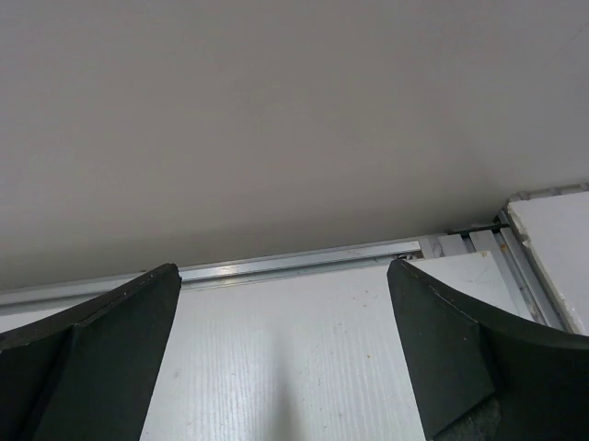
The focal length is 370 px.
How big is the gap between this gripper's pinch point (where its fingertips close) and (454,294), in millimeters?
68

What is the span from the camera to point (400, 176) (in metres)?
0.305

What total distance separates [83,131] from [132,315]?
0.171 metres

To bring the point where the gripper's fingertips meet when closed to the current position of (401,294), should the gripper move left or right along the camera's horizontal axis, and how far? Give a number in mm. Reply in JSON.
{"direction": "right", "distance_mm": 44}

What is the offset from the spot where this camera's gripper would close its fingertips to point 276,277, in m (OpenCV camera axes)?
(-0.012, 0.027, 0.160)

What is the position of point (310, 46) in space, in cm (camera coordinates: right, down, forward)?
(0.8, -9.9, 20.2)

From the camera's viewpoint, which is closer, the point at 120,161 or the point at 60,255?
the point at 120,161

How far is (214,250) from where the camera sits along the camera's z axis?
354 mm

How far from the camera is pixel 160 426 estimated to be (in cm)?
24.4

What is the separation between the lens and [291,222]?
1.104 ft

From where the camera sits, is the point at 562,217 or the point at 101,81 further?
the point at 562,217

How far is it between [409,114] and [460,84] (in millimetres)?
37

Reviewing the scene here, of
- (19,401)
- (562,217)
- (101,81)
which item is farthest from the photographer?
(562,217)

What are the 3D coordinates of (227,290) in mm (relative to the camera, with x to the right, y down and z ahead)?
(-55, 55, 294)

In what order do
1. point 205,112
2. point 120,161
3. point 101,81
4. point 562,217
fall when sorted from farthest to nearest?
point 562,217 → point 120,161 → point 205,112 → point 101,81

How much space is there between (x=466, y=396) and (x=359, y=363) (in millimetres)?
186

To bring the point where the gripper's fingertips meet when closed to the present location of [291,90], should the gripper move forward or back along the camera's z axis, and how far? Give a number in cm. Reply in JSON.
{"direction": "forward", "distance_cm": 7.5}

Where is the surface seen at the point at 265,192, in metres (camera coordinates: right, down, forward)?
(-0.025, -0.025, 0.299)

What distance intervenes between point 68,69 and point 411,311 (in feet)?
0.690

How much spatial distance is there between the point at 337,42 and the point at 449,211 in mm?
218

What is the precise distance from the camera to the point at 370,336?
26.8 centimetres

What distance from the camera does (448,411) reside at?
0.093 m

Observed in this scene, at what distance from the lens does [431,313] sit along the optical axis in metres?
0.103

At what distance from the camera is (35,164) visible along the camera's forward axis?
0.244 m

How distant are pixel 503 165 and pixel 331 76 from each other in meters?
0.186

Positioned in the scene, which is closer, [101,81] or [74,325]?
[74,325]

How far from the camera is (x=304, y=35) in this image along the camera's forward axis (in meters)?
0.196
